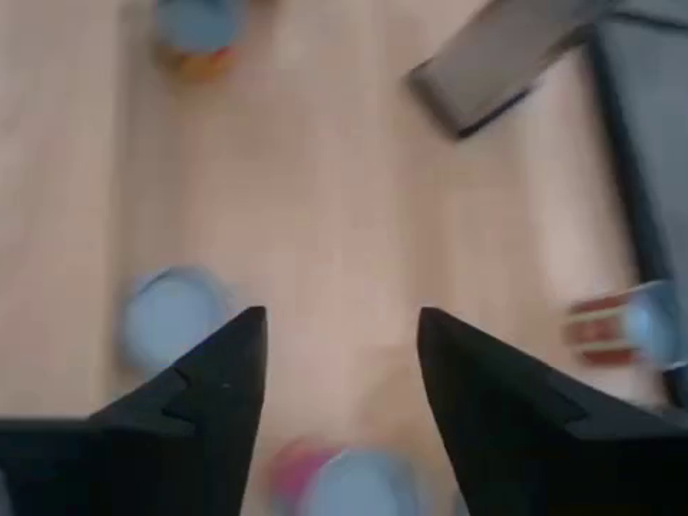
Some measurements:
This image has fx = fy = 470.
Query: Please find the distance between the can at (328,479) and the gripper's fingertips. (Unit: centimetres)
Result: ~15.5 cm
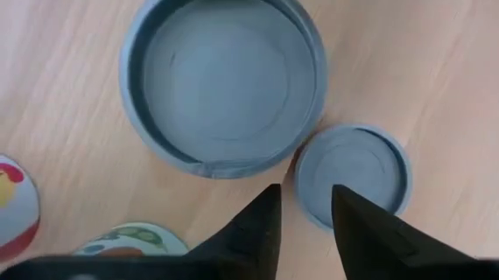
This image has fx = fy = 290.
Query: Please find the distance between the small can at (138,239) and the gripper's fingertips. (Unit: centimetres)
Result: ~8.5 cm
